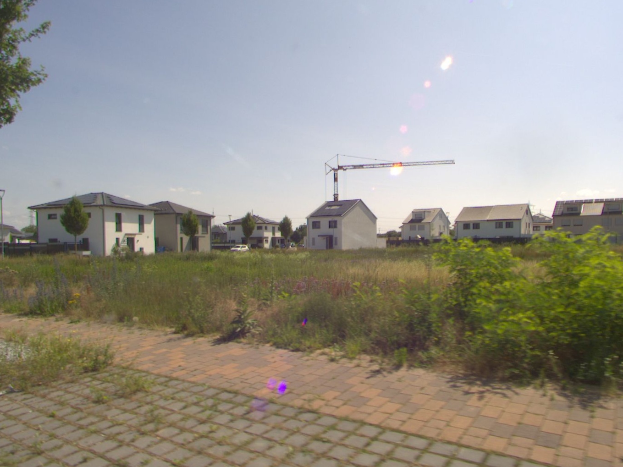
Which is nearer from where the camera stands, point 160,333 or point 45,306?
point 160,333

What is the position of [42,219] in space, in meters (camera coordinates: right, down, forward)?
(-34.03, -1.68, 59.16)

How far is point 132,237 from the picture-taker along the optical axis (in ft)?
198

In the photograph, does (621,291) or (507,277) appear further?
(507,277)

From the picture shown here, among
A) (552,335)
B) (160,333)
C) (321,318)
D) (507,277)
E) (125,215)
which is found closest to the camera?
(552,335)

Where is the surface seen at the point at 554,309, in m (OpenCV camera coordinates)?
(2.70, 0.81, 4.85)

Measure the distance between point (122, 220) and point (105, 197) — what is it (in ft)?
11.4

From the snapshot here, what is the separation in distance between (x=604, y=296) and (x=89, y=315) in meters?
8.89

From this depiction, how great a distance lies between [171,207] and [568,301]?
71624 mm

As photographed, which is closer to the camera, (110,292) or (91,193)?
(110,292)

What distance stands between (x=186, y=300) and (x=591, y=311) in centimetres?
650

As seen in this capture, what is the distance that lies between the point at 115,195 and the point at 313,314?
201 ft

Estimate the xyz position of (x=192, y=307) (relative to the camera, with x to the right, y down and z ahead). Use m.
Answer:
(-2.15, 1.29, 8.25)

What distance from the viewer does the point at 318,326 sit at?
21.2 feet

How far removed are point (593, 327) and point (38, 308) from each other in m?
10.3

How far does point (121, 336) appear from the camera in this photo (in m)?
7.36

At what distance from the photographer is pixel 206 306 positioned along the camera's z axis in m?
7.52

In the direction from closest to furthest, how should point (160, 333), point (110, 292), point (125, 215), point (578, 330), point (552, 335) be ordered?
point (578, 330)
point (552, 335)
point (160, 333)
point (110, 292)
point (125, 215)

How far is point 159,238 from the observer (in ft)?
231

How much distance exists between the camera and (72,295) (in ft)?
33.3

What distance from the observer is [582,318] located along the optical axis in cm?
482

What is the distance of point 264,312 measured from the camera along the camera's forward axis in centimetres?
765

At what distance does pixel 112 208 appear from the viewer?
186 ft
